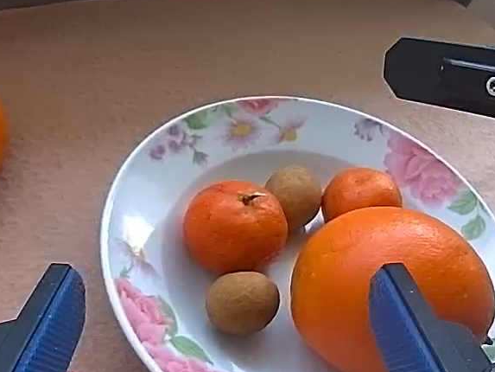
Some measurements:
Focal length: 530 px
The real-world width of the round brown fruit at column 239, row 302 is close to 0.027m.
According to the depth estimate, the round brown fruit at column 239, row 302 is 0.186m from the camera.
